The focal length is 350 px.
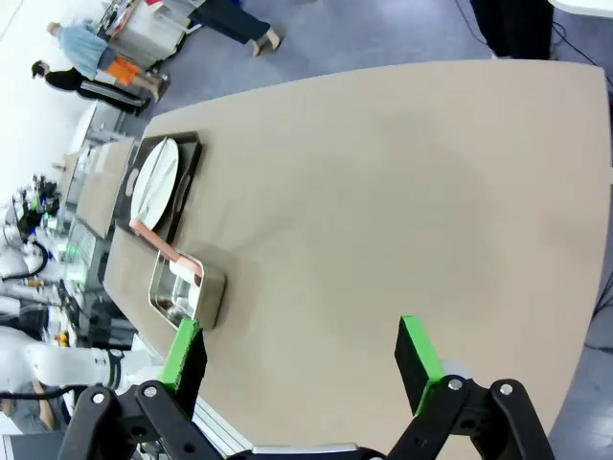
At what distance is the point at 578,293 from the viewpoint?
25.0cm

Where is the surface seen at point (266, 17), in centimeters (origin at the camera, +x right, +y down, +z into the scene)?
(-33.0, -176.2, 240.6)

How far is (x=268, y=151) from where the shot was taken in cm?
57.9

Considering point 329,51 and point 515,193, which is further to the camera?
point 329,51

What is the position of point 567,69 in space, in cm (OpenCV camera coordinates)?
(29.1, -18.7, 27.7)

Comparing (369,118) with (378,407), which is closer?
(378,407)

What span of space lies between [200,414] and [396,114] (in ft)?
2.645

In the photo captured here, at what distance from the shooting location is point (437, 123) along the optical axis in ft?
1.260

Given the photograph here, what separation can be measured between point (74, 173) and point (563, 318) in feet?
13.588

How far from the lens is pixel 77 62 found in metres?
2.780

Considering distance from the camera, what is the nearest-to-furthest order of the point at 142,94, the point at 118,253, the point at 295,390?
1. the point at 295,390
2. the point at 118,253
3. the point at 142,94

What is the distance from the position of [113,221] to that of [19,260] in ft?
2.836

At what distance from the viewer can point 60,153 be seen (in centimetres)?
362.4

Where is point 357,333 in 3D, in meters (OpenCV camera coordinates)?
(0.059, 0.116, 0.398)

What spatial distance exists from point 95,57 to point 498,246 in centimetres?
403.9

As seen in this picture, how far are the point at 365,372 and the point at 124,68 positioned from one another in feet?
13.582

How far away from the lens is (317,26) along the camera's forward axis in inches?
76.84

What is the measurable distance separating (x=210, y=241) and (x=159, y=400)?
56.9cm

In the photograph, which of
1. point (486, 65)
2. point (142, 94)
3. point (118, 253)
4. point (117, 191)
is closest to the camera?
point (486, 65)

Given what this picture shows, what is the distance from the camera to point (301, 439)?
1.340ft

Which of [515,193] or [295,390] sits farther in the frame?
[295,390]

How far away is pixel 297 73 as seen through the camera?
195.3cm

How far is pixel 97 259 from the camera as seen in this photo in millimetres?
1741
